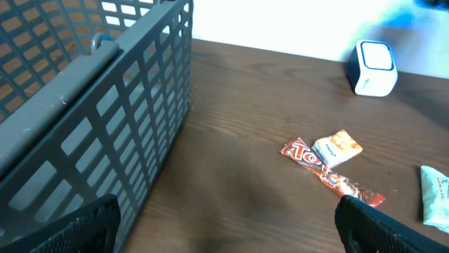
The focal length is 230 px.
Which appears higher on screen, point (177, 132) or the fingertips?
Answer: Point (177, 132).
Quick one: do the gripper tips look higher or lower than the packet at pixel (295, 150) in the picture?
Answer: Lower.
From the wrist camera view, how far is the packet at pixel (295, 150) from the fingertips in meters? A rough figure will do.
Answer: 0.34 meters.
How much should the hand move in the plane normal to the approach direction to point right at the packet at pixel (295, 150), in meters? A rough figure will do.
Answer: Right 0.13 meters, down 0.15 meters.
